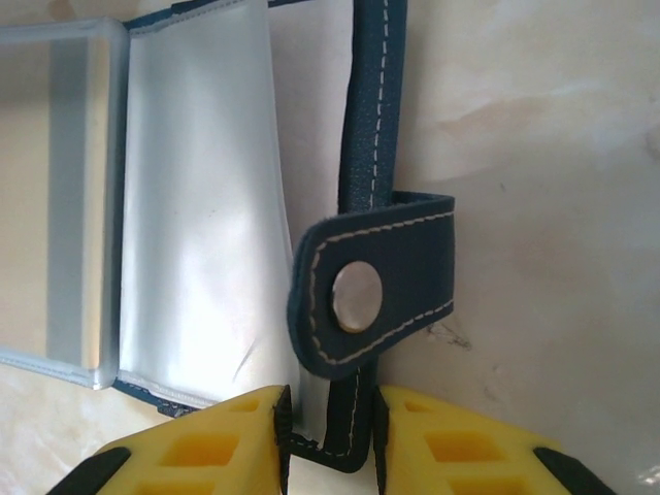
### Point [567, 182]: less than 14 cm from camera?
Yes

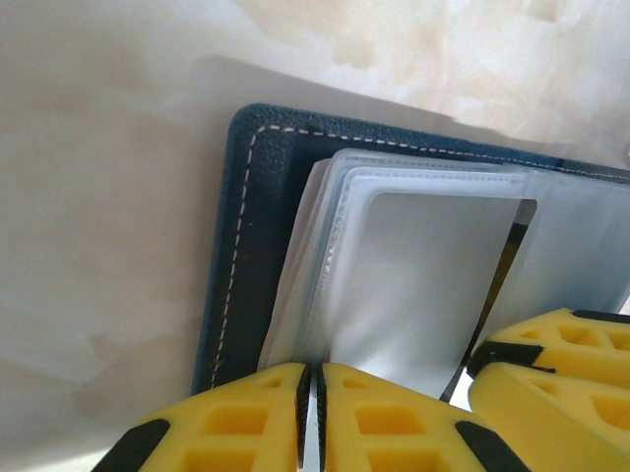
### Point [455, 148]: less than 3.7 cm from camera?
No

